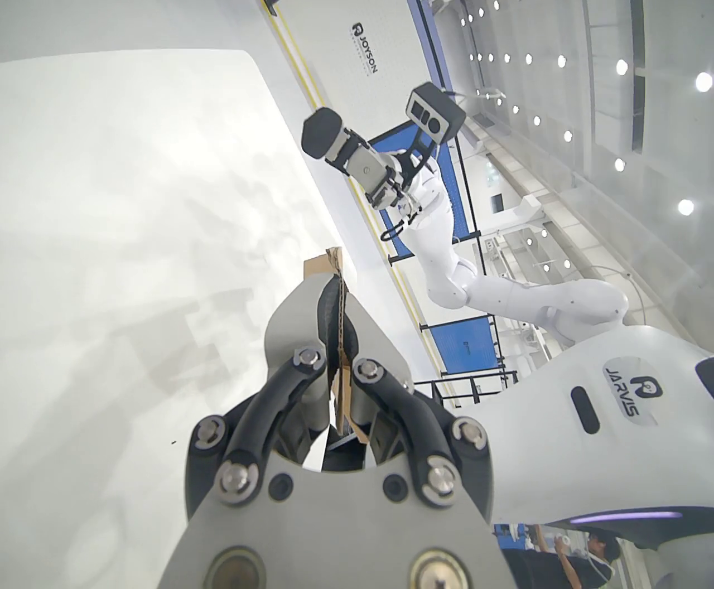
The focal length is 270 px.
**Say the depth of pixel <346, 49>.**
226.6cm.

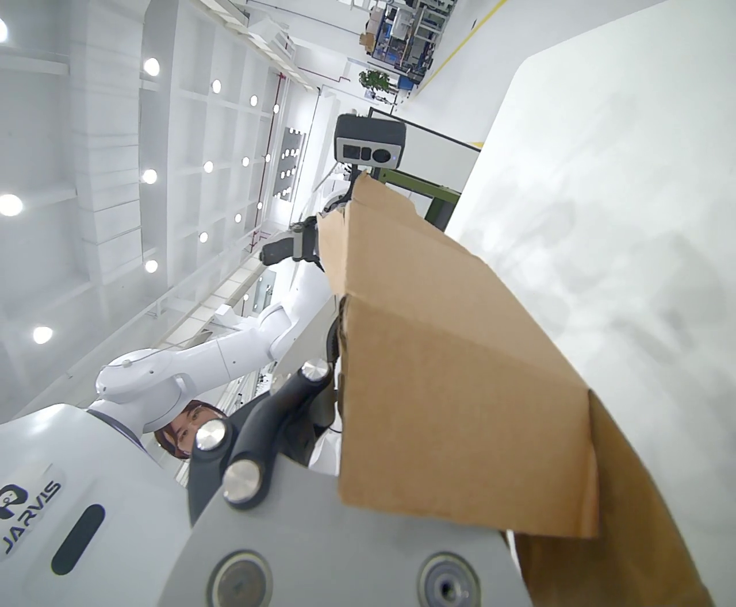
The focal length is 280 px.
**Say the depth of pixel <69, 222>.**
314.2cm.

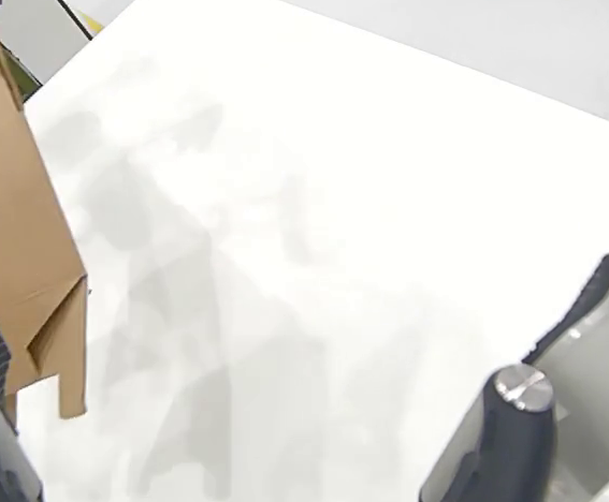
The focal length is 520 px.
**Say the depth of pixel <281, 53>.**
47.5cm.

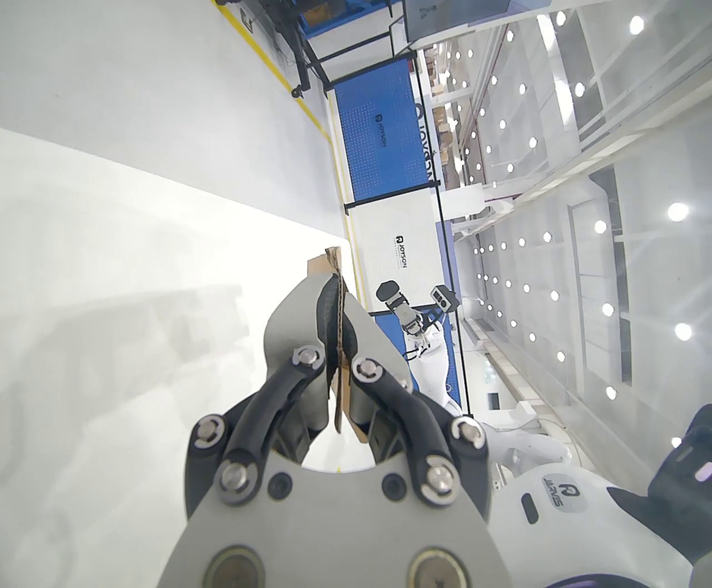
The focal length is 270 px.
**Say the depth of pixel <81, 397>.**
16.9cm.

